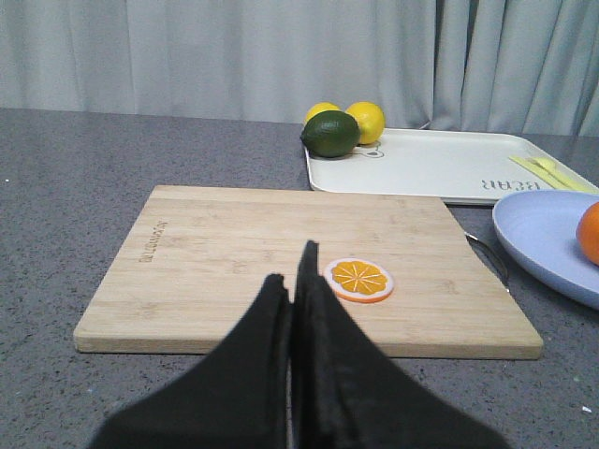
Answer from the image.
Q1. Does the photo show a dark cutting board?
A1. no

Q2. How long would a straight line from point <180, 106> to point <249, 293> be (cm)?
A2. 54.8

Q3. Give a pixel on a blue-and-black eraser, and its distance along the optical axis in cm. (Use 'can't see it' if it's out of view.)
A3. can't see it

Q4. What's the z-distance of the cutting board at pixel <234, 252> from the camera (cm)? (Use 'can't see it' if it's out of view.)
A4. 41.2

